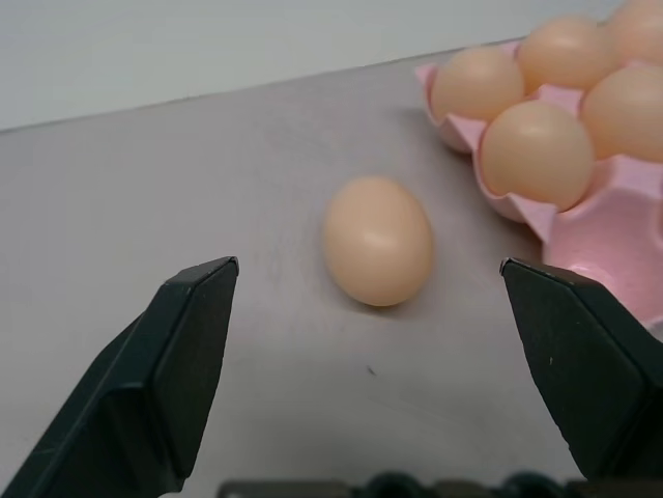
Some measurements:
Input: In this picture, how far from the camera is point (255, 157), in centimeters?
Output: 20.1 cm
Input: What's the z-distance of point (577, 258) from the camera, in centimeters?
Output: 15.0 cm
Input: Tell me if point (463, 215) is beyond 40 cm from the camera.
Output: No
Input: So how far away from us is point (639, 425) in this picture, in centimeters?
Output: 6.1 cm
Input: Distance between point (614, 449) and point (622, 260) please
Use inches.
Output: 4.2 in
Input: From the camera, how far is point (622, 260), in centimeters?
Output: 14.8 cm
